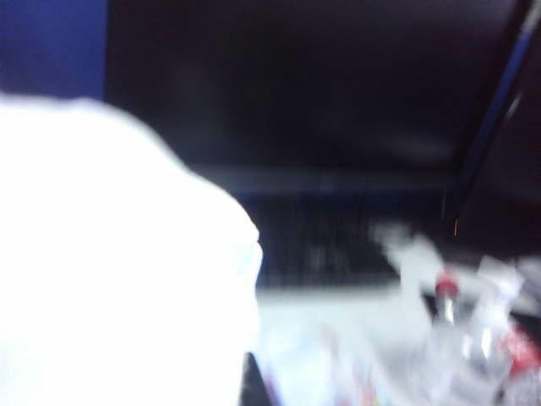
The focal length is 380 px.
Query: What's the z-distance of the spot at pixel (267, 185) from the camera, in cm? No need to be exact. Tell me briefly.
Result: The depth of the spot at pixel (267, 185) is 53 centimetres.
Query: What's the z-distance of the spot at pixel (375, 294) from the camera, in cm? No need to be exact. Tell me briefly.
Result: The depth of the spot at pixel (375, 294) is 57 centimetres.
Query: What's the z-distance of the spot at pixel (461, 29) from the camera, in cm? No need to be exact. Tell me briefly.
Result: The depth of the spot at pixel (461, 29) is 55 centimetres.
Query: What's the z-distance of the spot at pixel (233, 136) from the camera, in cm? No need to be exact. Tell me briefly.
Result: The depth of the spot at pixel (233, 136) is 47 centimetres.
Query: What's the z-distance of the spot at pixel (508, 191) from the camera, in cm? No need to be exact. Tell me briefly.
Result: The depth of the spot at pixel (508, 191) is 69 centimetres.
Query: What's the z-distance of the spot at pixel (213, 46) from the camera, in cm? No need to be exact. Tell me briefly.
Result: The depth of the spot at pixel (213, 46) is 41 centimetres.
